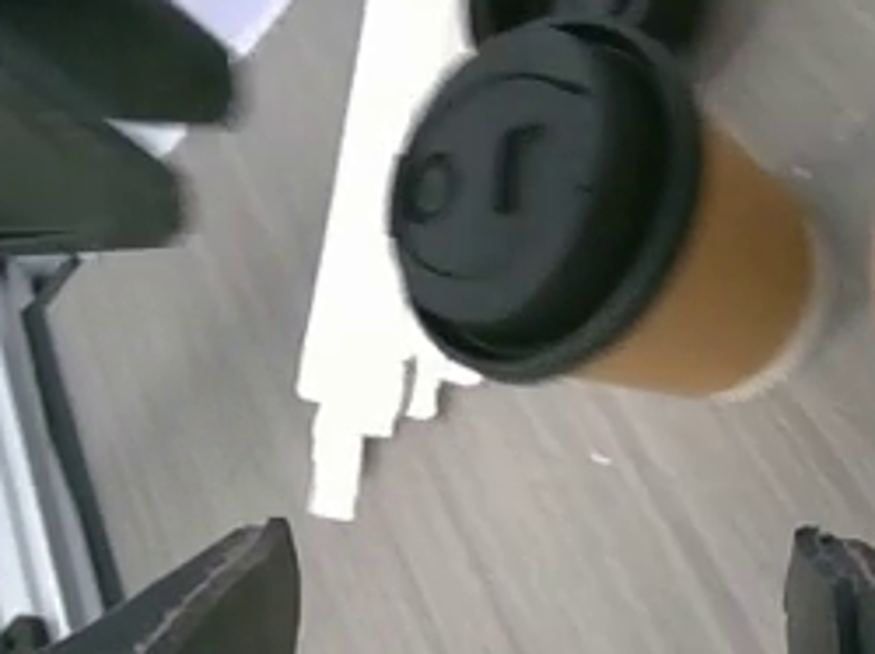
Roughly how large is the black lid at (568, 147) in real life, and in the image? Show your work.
Real span ≈ 8.4 cm
Endpoints: (463, 358), (628, 29)
Span in the image = √((628 − 463)² + (358 − 29)²) = 368 px
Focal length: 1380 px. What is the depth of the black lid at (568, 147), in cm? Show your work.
Distance from the camera = focal length × real span / span in the image = 1380 × 8.4 / 368 = 31.5 cm
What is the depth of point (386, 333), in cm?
47.3
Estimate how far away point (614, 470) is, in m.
0.406
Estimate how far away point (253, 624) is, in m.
0.128
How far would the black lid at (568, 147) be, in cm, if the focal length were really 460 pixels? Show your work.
Distance from the camera = focal length × real span / span in the image = 460 × 8.4 / 368 = 10.5 cm
